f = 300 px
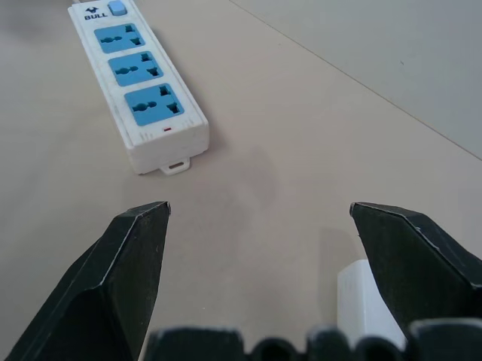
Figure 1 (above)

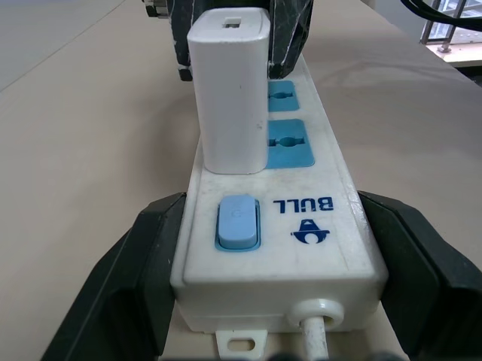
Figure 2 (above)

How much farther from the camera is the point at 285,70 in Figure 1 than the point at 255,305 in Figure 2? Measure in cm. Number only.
20.1
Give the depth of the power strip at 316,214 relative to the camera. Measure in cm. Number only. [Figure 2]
8.8
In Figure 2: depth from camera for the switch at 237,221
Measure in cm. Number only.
8.4
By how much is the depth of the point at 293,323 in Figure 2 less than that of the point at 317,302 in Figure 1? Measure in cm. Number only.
8.3
